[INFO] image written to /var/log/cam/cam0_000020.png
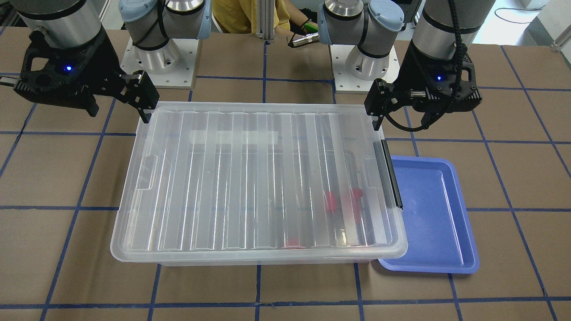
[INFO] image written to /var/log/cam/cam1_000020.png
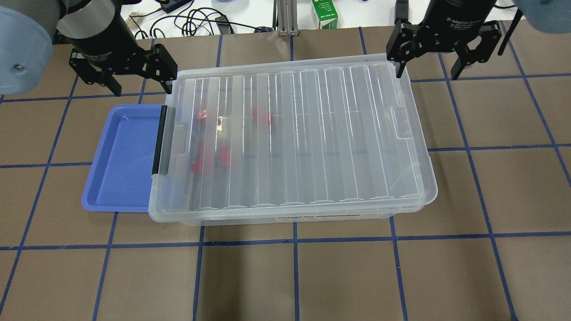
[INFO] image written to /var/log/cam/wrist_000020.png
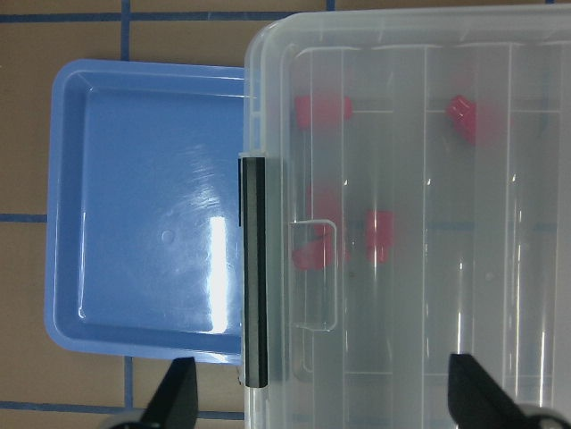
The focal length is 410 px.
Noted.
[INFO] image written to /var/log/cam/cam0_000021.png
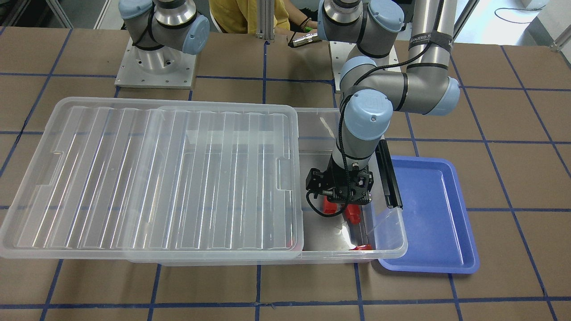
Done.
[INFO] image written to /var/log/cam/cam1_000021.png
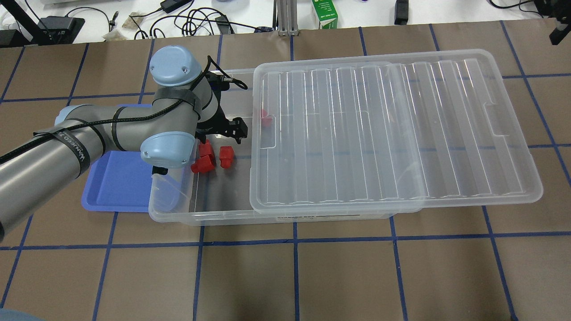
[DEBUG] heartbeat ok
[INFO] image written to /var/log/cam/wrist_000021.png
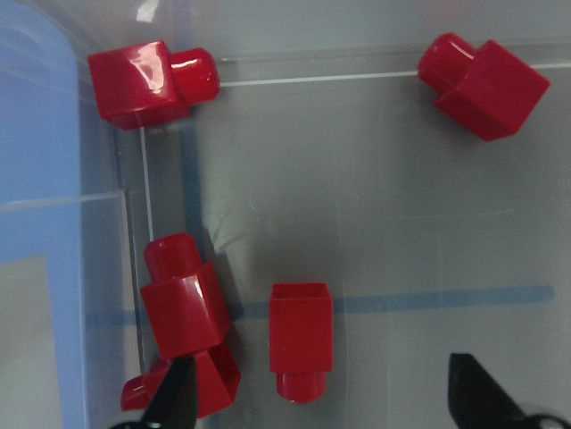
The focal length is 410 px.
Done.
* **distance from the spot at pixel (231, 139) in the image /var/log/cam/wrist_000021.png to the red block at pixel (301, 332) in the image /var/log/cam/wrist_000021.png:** 11.3 centimeters.
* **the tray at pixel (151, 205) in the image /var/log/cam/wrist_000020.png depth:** 49.0 centimeters.
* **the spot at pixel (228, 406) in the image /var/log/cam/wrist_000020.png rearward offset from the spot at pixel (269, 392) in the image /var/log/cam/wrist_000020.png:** 18.3 centimeters.
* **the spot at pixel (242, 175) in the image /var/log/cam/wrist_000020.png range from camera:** 30.9 centimeters.
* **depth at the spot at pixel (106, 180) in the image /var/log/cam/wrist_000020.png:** 49.1 centimeters.
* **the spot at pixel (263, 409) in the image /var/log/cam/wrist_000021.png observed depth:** 24.5 centimeters.
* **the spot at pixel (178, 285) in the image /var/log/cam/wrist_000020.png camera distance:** 49.4 centimeters.
